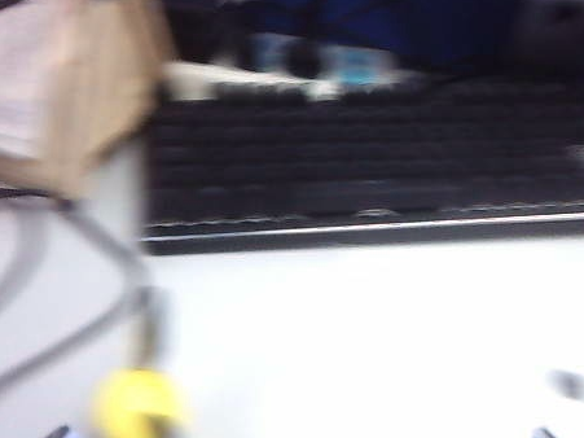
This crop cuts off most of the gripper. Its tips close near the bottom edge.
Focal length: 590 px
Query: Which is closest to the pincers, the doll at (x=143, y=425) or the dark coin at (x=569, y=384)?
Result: doll
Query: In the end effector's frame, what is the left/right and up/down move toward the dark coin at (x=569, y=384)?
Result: right by 11.3 cm, then down by 14.5 cm
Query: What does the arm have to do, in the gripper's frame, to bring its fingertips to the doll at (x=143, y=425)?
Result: left by 6.5 cm, then down by 8.4 cm, then forward by 7.3 cm
